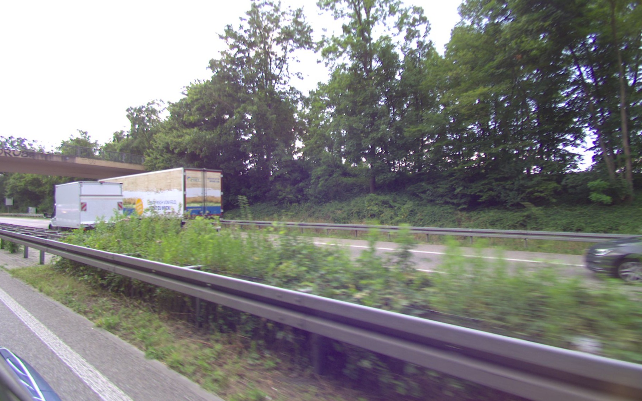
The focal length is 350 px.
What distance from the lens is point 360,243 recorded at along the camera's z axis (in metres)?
17.0

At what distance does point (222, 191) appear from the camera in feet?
64.4

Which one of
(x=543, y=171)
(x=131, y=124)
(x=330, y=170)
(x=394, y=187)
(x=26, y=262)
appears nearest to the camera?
(x=26, y=262)

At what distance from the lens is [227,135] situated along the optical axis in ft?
97.4

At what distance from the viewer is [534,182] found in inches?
678

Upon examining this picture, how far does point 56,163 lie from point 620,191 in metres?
38.6

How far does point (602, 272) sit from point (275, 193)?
90.1 ft

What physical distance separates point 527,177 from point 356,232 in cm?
917

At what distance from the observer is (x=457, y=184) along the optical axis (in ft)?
67.1

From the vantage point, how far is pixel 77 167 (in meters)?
32.3

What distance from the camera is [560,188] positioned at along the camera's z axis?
16.6m

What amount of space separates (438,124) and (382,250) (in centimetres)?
865

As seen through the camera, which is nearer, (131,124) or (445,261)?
(445,261)

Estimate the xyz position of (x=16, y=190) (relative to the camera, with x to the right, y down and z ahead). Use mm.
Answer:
(-62033, -1937, 70089)

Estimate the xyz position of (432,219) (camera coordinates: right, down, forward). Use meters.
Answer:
(6.19, 1.02, 19.84)

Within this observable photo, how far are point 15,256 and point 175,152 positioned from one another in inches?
967

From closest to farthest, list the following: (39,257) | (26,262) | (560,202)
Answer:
(26,262)
(39,257)
(560,202)

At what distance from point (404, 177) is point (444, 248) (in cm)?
976

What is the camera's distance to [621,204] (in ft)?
52.8

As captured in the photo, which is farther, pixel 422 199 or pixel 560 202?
pixel 422 199

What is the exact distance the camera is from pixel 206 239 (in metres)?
6.39

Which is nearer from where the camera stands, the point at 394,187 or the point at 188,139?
the point at 394,187

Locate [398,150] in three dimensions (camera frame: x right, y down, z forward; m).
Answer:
(5.10, -3.22, 23.44)
